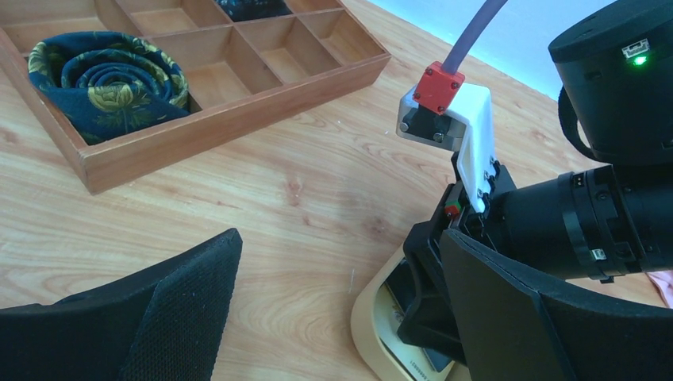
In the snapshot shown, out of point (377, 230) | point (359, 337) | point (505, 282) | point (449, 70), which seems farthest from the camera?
point (377, 230)

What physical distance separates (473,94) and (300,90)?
0.191 m

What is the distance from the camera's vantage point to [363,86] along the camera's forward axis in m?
0.440

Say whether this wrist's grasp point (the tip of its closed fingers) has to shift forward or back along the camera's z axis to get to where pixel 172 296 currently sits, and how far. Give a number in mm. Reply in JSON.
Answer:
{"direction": "back", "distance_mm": 60}

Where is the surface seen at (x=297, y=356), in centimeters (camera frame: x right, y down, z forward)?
(-3.3, 11.9, 24.9)

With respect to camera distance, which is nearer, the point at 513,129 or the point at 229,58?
the point at 229,58

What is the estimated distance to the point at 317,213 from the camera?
12.56 inches

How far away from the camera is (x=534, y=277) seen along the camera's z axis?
0.091m

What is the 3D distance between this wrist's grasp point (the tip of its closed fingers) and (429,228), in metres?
0.058

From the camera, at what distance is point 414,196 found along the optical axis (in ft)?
1.269

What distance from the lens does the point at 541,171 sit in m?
0.542

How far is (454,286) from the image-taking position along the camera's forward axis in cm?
13.1

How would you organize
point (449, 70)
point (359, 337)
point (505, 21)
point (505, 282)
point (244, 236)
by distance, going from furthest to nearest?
point (505, 21), point (244, 236), point (359, 337), point (449, 70), point (505, 282)

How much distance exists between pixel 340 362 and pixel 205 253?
18.9 centimetres

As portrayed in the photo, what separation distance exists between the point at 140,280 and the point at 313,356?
195 millimetres

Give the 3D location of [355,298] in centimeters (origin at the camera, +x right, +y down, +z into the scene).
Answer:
(1.1, 9.0, 29.3)

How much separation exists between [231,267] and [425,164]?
33.0cm

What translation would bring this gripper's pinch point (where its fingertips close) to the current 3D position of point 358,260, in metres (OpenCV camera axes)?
(0.015, 0.042, 0.163)

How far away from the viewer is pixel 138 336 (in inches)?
2.94

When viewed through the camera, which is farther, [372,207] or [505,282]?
[372,207]

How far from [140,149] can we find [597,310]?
262 mm

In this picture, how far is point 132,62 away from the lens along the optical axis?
25.8 centimetres

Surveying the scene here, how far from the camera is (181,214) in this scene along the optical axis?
26.5cm

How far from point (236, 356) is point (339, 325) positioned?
0.082m

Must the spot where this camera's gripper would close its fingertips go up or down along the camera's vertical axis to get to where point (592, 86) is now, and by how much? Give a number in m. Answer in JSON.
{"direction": "up", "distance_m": 0.062}

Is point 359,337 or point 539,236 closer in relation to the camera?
point 539,236

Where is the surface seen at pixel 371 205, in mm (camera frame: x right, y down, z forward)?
(29, 12, 352)
